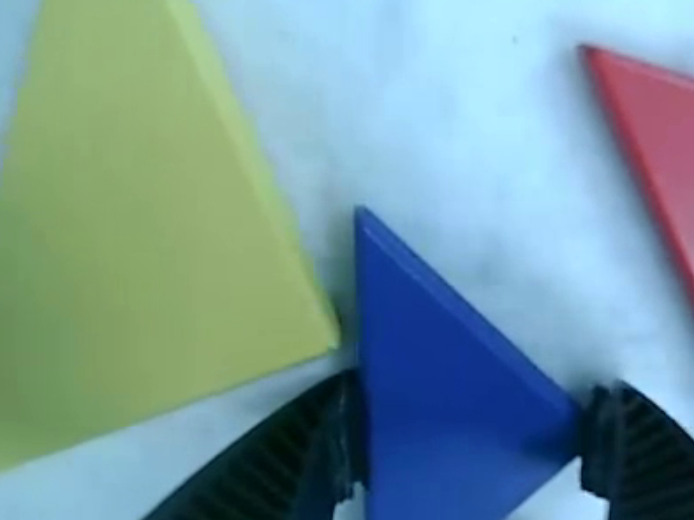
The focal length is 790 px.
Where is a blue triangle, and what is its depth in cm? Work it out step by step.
Position in the image: (472, 427)
Opposite edges: (368, 415), (576, 407)
Apparent span = √((576 - 368)² + (415 - 407)²) = 208 px
Actual span ≈ 3.0 cm
Depth = focal length · actual span / apparent span = 790 · 3.0 / 208 = 11.4 cm
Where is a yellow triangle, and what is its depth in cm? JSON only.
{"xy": [143, 277], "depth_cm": 10.8}
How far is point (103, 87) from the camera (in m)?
0.10
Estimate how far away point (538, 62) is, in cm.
10.2
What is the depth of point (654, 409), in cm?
10.9
